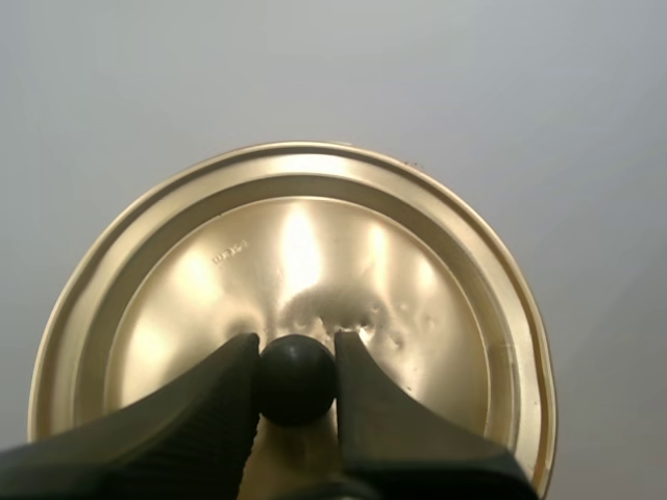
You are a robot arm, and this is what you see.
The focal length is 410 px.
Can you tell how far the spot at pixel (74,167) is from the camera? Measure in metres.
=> Roughly 0.342 metres from the viewpoint.
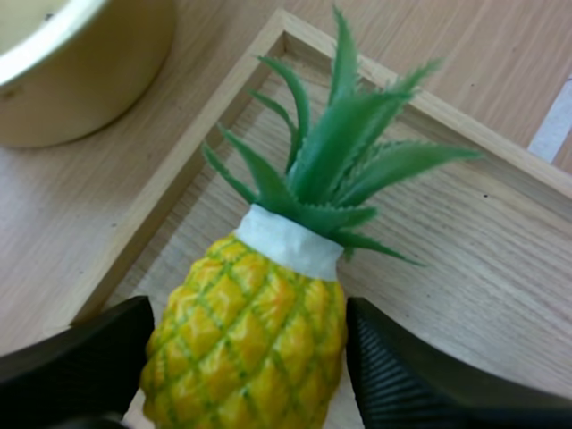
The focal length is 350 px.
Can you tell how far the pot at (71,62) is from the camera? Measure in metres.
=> Roughly 0.111 metres from the viewpoint.
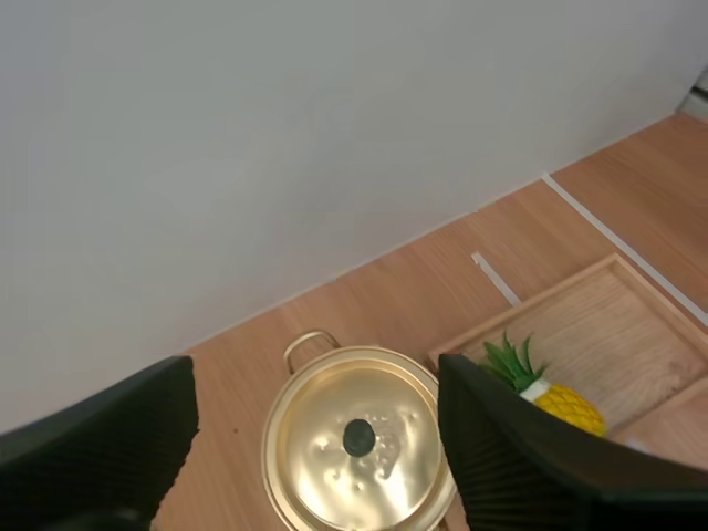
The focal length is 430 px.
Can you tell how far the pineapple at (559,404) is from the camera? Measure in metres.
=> Roughly 0.377 metres from the viewpoint.
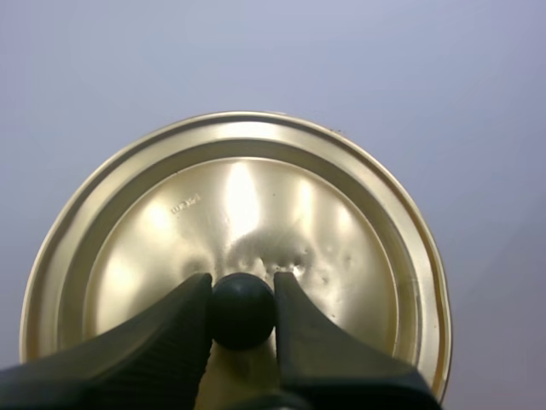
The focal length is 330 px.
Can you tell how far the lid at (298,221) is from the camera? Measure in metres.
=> Roughly 0.145 metres from the viewpoint.
